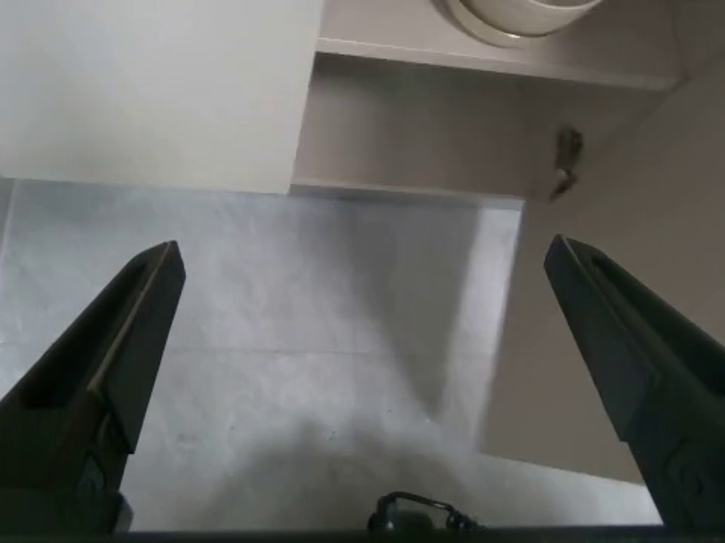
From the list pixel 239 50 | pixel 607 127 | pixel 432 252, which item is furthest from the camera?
pixel 432 252

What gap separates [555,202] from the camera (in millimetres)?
733

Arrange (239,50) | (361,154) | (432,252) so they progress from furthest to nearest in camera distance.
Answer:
(432,252), (361,154), (239,50)

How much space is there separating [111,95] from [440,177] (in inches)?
19.40

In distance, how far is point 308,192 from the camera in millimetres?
836

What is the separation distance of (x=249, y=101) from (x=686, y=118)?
45.8 centimetres

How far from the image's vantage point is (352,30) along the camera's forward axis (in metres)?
0.437

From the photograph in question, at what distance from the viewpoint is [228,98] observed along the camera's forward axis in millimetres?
505

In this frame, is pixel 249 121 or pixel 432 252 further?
pixel 432 252

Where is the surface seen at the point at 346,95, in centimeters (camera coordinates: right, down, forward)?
(-2.7, -28.7, 79.6)

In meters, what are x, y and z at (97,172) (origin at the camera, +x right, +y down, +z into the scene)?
(-0.361, -0.135, 0.637)

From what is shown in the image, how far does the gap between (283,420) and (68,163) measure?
0.483 metres

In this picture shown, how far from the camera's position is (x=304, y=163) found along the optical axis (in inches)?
29.49

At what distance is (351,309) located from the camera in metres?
0.831

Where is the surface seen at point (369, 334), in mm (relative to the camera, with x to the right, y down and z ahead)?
(10, 106, 828)

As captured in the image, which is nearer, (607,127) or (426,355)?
(607,127)

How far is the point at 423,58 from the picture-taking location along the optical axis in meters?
0.461

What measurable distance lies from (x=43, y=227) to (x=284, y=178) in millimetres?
405

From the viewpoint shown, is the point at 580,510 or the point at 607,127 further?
the point at 580,510

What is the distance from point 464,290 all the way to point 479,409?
209 mm

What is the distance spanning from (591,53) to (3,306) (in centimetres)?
85.5

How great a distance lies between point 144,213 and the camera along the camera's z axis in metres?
0.786

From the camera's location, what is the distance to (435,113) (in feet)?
2.704
